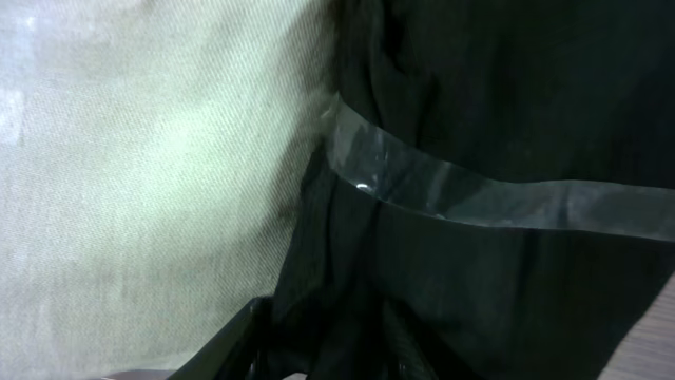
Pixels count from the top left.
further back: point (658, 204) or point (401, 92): point (658, 204)
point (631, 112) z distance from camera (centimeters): 14.6
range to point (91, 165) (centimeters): 14.7
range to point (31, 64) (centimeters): 13.8
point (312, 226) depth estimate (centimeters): 12.5
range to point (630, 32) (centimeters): 13.7
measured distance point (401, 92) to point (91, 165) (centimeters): 13.5
